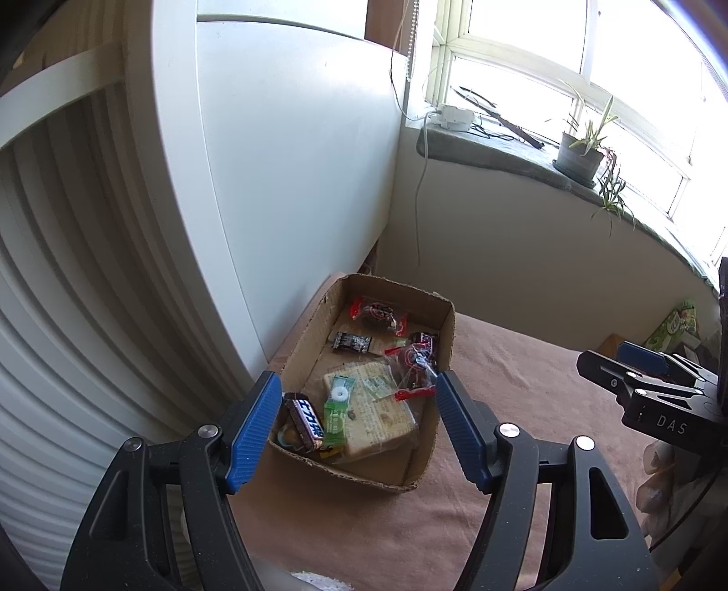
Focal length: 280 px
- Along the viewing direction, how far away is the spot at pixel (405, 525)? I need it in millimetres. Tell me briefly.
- From the viewpoint of this photo, the spot at pixel (405, 525) is 223 mm away.
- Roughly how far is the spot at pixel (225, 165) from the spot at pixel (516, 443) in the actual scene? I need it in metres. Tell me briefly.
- distance from the spot at pixel (225, 165) to the spot at pixel (516, 443) is roughly 0.237 m
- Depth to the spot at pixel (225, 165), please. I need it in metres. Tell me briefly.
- The spot at pixel (225, 165) lies at roughly 0.179 m from the camera.
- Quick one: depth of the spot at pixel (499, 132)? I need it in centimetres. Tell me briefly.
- The spot at pixel (499, 132) sits 75.9 cm from the camera.
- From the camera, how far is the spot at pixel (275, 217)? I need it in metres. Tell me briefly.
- From where the picture was taken, the spot at pixel (275, 217) is about 0.277 m away.
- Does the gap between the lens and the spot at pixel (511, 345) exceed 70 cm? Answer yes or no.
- no
